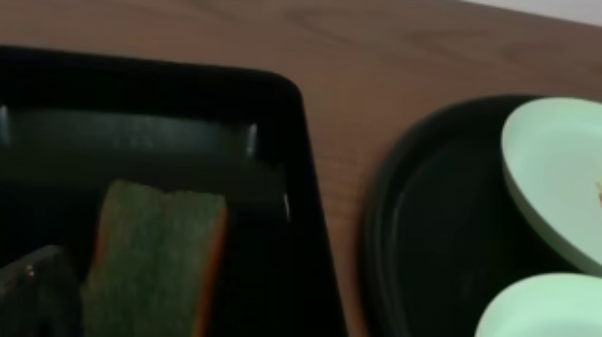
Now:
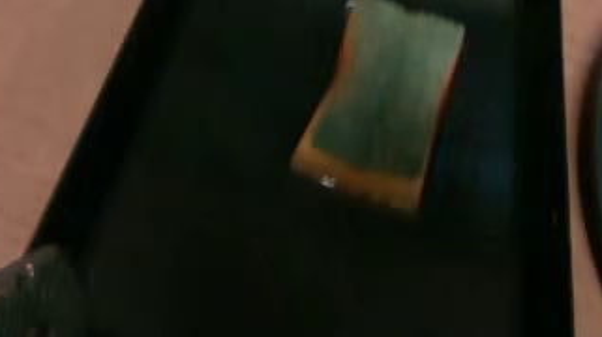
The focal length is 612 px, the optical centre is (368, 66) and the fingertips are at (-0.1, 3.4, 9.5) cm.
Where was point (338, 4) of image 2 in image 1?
[93, 204]
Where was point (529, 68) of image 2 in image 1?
[298, 227]
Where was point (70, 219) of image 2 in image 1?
out of view
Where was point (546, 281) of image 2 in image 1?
out of view
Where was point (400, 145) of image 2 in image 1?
[164, 322]
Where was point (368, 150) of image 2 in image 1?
out of view
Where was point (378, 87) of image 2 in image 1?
[135, 268]
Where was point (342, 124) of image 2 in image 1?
[98, 317]
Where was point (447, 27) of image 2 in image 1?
[205, 198]
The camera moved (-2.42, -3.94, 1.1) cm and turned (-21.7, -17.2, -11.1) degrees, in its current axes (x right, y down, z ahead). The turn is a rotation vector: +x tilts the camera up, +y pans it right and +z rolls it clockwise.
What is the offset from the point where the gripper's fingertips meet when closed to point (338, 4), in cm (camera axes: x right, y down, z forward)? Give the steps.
In image 1: (93, 204)
Lens distortion: small
Corrected for the turn = (93, 204) rotated by (21.7, 17.2, 11.1) degrees = (296, -67)
Parallax in y = -67 - 4 = -71 px
Pixels from centre = -67 - 66 = -133 px
Depth = (focal length * move down - pixels from centre * move ahead) / parallax = (612 * (-3.94) - (-133) * 1.1) / (-71) = (-2411.28 - (-146.3)) / (-71) = -2264.98 / (-71) = 31.9 cm
Right of the camera = (x - centre x) * depth / focal length = (338 - 368) * 31.9 / 612 = -1.6 cm
Down from the camera = (y - centre y) * depth / focal length = (4 - 66) * 31.9 / 612 = -3.2 cm
From the fingertips = (right, down, depth) - fingertips = (-1.6, -3.2, 31.9) - (-0.1, 3.4, 9.5) = (-1.5, -6.6, 22.4) cm
Between the fingers? no
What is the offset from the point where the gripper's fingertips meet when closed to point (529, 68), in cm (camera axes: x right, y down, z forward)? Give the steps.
In image 1: (298, 227)
Lens distortion: small
Corrected for the turn = (298, 227) rotated by (21.7, 17.2, 11.1) degrees = (477, -7)
Parallax in y = -7 - 68 = -75 px
Pixels from centre = -7 - 66 = -73 px
Depth = (focal length * move down - pixels from centre * move ahead) / parallax = (612 * (-3.94) - (-73) * 1.1) / (-75) = (-2411.28 - (-80.3)) / (-75) = -2330.98 / (-75) = 31.1 cm
Right of the camera = (x - centre x) * depth / focal length = (529 - 368) * 31.1 / 612 = 8.2 cm
Down from the camera = (y - centre y) * depth / focal length = (68 - 66) * 31.1 / 612 = 0.1 cm
From the fingertips = (right, down, depth) - fingertips = (8.2, 0.1, 31.1) - (-0.1, 3.4, 9.5) = (8.3, -3.3, 21.6) cm
Between the fingers? no
